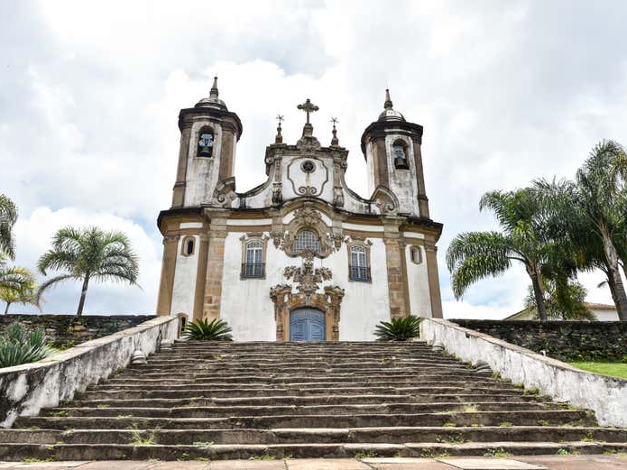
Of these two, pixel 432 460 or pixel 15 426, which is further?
pixel 15 426

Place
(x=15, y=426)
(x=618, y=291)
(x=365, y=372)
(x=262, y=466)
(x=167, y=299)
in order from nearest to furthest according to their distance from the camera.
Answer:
(x=262, y=466) → (x=15, y=426) → (x=365, y=372) → (x=618, y=291) → (x=167, y=299)

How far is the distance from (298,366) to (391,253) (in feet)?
30.9

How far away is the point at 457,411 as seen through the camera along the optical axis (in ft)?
19.1

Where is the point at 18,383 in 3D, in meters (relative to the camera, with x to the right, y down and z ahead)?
(-3.42, 1.72, 5.38)

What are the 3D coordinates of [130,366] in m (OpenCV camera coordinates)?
(-3.24, 2.33, 8.24)

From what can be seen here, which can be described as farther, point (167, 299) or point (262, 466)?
point (167, 299)

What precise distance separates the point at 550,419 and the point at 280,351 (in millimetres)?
5197

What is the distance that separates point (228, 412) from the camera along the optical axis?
569 centimetres

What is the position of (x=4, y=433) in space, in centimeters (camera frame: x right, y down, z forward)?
(-324, 208, 487)

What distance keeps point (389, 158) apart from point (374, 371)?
13.7 m

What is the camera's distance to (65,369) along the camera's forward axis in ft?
20.3

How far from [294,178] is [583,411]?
13.6 m

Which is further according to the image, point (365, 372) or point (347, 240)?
point (347, 240)

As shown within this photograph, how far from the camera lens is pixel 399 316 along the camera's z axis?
51.7 feet

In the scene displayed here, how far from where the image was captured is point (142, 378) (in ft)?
24.1

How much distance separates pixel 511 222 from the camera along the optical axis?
50.5 feet

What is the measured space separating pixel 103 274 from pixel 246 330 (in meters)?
6.13

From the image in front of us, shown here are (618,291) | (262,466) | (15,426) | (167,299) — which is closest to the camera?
(262,466)

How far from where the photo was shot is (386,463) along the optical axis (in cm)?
408

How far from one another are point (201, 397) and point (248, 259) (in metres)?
10.1

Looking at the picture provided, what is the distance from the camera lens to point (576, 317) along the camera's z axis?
17.9 meters

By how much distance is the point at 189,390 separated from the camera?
652cm
